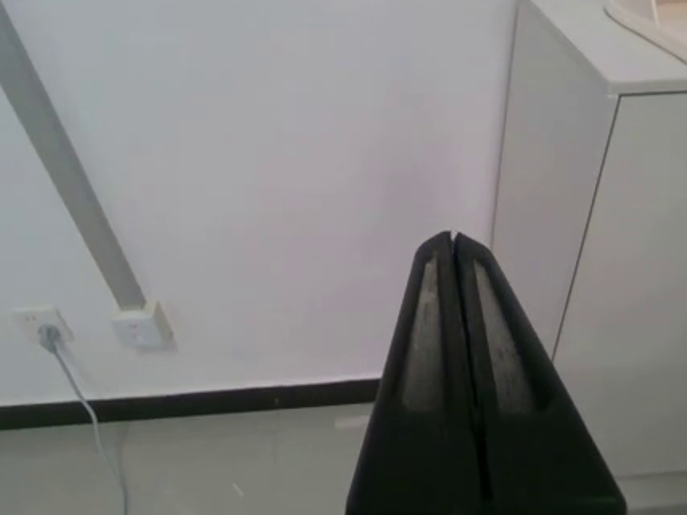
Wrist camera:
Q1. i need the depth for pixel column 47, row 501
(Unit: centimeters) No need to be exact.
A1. 83 cm

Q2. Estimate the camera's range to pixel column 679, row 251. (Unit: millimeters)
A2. 409 mm

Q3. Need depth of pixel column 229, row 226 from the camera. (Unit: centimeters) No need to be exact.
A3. 68 cm

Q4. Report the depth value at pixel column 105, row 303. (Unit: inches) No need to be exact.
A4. 29 in

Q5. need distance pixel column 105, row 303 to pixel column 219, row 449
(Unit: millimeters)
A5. 298 mm

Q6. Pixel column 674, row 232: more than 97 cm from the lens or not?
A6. nope

